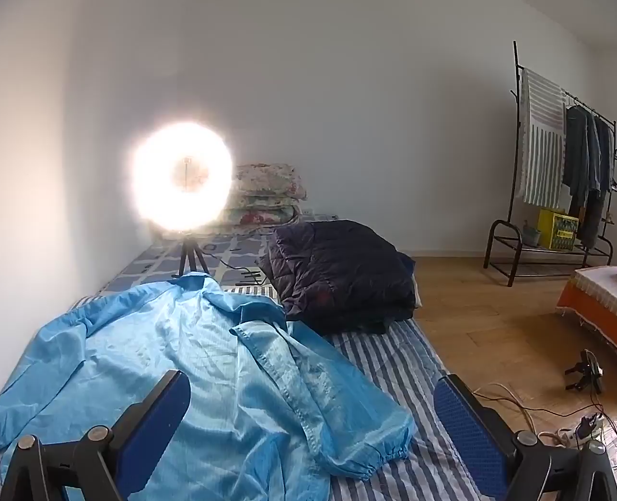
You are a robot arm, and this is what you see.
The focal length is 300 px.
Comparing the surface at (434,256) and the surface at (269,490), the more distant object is the surface at (434,256).
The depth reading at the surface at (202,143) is 0.83 metres.
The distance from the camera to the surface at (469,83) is 1.61 metres.
